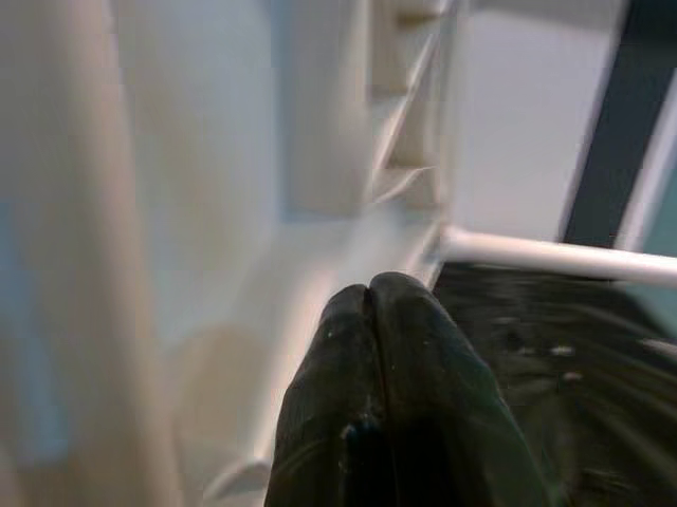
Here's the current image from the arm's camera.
The estimated depth of the spot at (474,373) from the camera is 6.4 cm.
The straight-line distance between the spot at (290,412) and the spot at (344,369) is 1.0 cm.
The range from the camera to the spot at (290,412) is 6.2 cm.
The distance between the lens and the spot at (381,377) is 6.3 cm.
In camera coordinates, the spot at (424,369) has a depth of 6.3 cm.
A string stretched from the spot at (381,377) to the spot at (474,373) would measure 1.4 cm.
